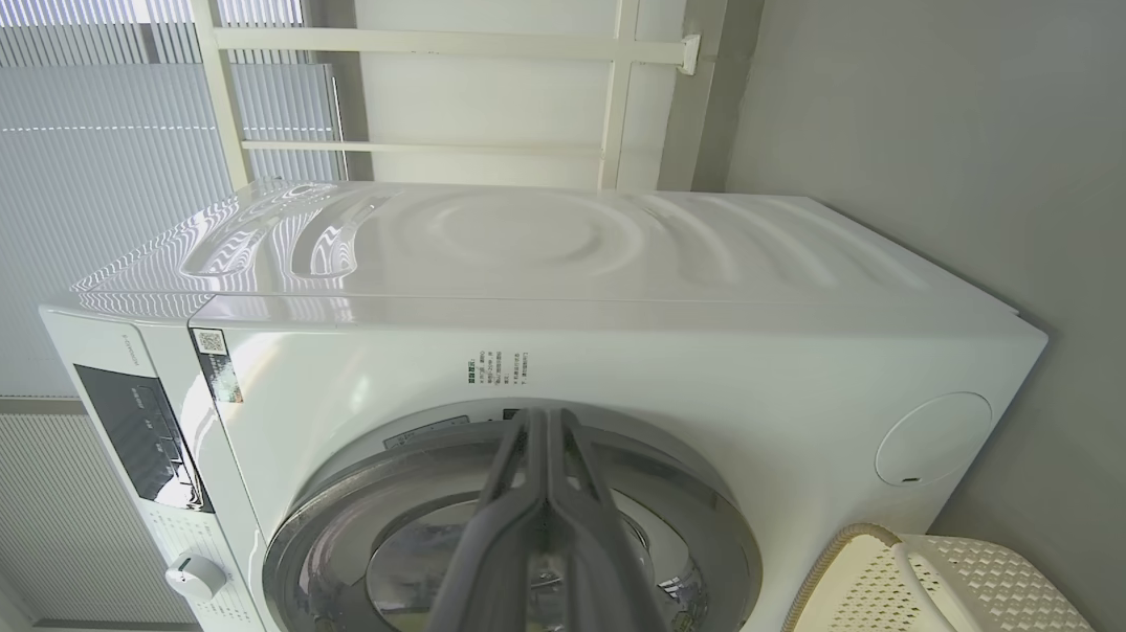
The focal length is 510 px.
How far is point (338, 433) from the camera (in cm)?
40.4
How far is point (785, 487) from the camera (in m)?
0.446
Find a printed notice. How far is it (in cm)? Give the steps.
Position in the image: (495, 366)
Opposite edges: (467, 366), (528, 368)
Apparent size = √((528 − 467)² + (368 − 366)²) = 61 px
Physical size ≈ 4.5 cm
Distance from the camera = focal length × physical size ÷ apparent size = 510 × 4.5 ÷ 61 = 37.6 cm
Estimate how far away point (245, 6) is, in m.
0.936
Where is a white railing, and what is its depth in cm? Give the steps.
Position in the image: (617, 49)
Opposite edges: (205, 75), (630, 75)
Apparent size = 630 − 205 = 425 px
Physical size ≈ 79.0 cm
Distance from the camera = focal length × physical size ÷ apparent size = 510 × 79.0 ÷ 425 = 94.8 cm
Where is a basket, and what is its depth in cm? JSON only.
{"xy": [887, 630], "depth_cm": 52.7}
